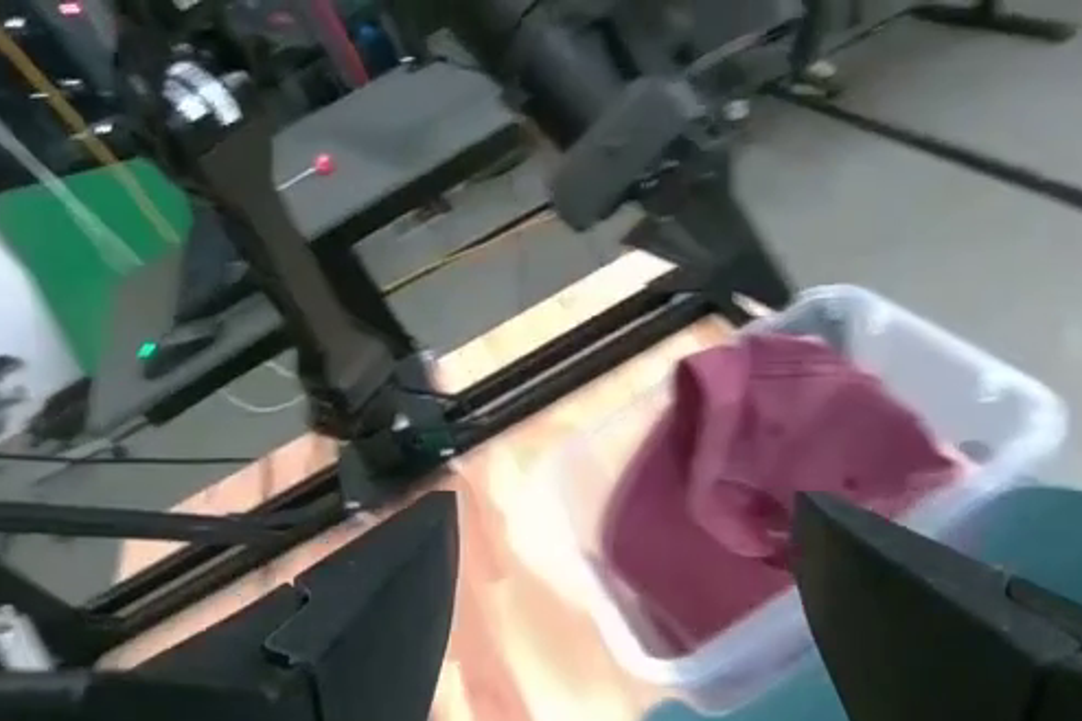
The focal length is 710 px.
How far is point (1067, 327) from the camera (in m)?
1.643
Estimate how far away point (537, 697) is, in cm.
50.9
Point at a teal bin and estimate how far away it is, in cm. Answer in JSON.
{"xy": [1069, 540], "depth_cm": 35.7}
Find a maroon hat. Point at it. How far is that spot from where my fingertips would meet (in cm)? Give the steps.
Where the fingertips would meet: pixel (634, 518), depth ≈ 10.9 cm
Maroon hat: pixel (783, 426), depth ≈ 46.6 cm
Forward = object depth - fingertip depth = 46.6 - 10.9 = 35.7 cm
Right of the fingertips ≈ 13.2 cm
Down from the fingertips ≈ 0.1 cm
Straight-line distance = √(forward² + right² + down²) = √(35.7² + 13.2² + 0.1²) = 38.1 cm
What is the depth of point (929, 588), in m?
0.072
